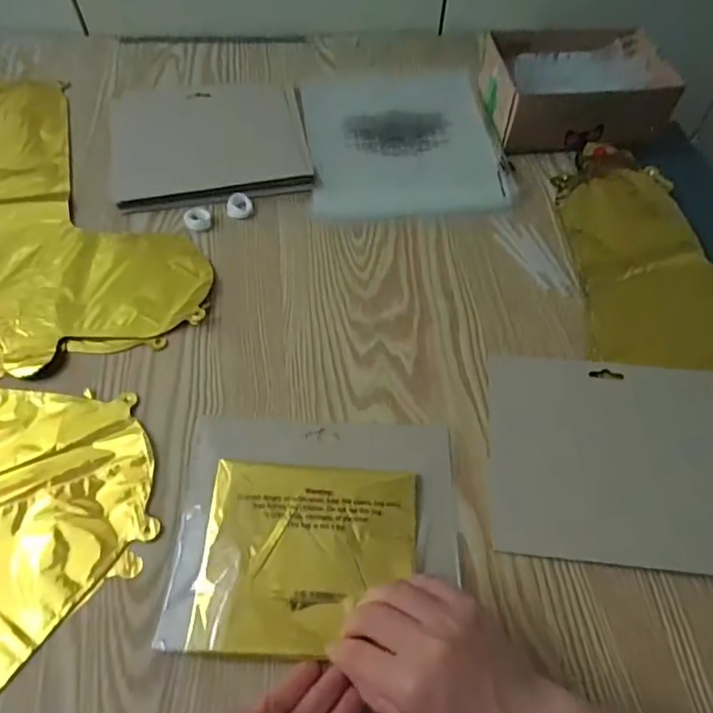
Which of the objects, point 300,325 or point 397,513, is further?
point 300,325

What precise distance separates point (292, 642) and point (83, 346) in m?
0.294

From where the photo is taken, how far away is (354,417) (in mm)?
438

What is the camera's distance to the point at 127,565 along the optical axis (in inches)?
14.63

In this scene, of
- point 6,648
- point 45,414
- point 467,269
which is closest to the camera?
point 6,648

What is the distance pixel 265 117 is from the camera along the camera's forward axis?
0.622 metres

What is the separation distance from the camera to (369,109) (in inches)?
25.49

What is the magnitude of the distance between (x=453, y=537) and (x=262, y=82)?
56.9cm

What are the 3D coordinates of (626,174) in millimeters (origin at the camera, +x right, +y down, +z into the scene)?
(293, -197, 599)

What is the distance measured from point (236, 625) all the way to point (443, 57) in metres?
0.691

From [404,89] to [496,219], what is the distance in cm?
23.6

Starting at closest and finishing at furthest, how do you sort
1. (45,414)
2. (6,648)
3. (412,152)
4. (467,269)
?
(6,648), (45,414), (467,269), (412,152)

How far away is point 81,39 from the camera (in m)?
0.712

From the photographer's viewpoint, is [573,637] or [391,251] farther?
[391,251]

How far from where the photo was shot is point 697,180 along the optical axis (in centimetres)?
71.7

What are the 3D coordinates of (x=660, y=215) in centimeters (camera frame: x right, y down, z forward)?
(31.4, -14.6, 56.9)

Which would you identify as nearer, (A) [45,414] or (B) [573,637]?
(B) [573,637]

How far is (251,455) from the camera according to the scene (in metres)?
0.417

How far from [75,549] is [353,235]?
356 millimetres

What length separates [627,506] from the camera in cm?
53.5

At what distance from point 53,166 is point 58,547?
1.340 feet

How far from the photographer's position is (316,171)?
58.5 centimetres

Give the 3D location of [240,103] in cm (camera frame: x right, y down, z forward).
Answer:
(-13.3, -29.2, 63.6)
